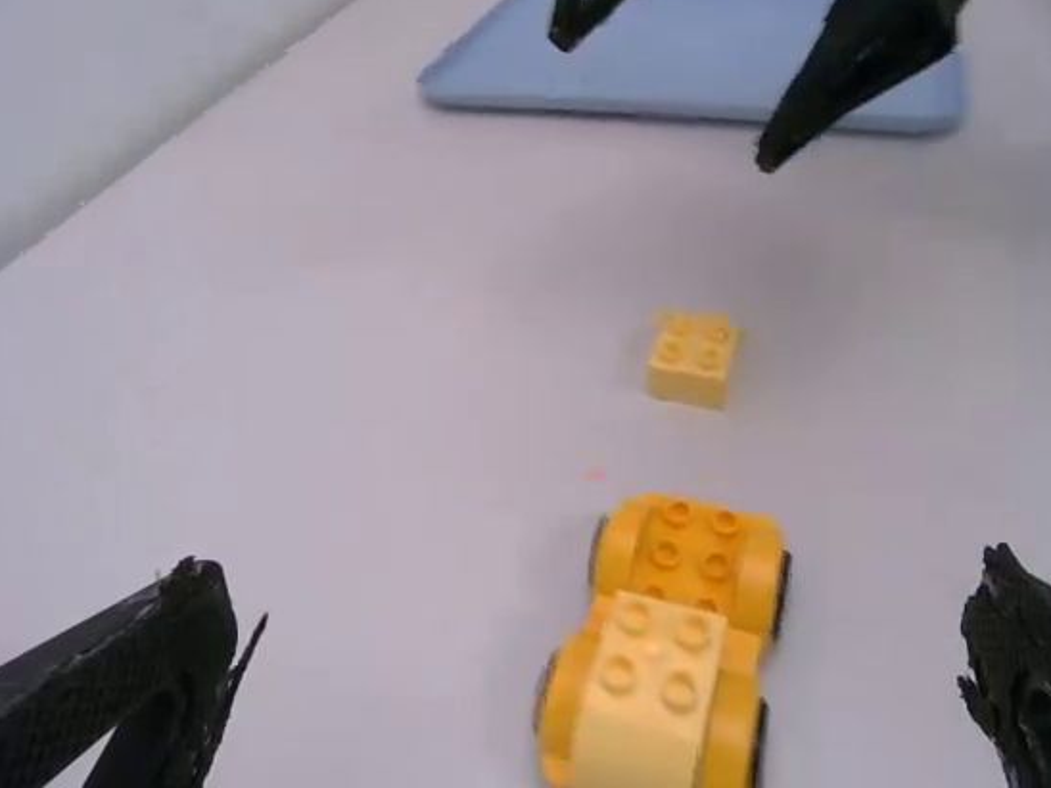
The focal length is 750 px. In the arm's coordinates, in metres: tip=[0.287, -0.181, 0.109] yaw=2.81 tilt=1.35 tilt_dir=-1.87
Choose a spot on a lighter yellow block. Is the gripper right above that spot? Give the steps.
Lighter yellow block: pixel (641, 729)
Going straight down, the gripper lands: below the image
Gap right in the image ≈ -0.005 m
Gap up in the image ≈ 0.029 m
Image right, in the arm's axes = (cos(yaw), sin(yaw)) = (cos(2.81), sin(2.81)) = (-0.946, 0.326)
Image up, in the arm's axes = (-sin(yaw), cos(yaw)) = (-0.326, -0.946)
Move = gap right × image right + gap up × image up = -0.005 × (-0.946, 0.326) + 0.029 × (-0.326, -0.946) = (-0.005, -0.029) m
Goal = tip + move = (0.287, -0.181) + (-0.005, -0.029) = (0.282, -0.210) m
Distance to move = √((-0.005)² + (-0.029)²) = 0.029 m
Lined up (within 0.02 m)? 0.029 ≥ 0.02, so no
